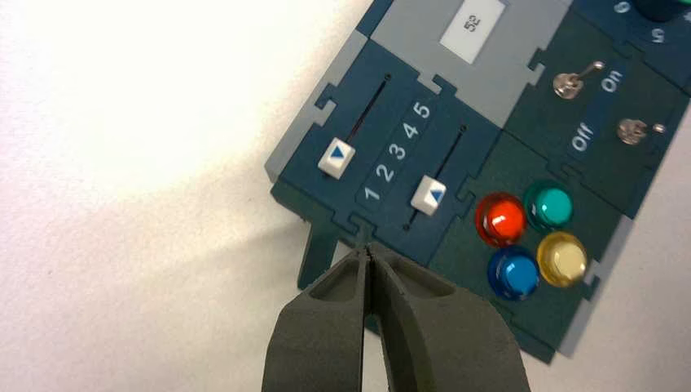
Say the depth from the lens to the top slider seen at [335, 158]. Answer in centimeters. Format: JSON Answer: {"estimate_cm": 18.9}
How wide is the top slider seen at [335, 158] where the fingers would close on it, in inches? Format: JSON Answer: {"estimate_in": 0.6}
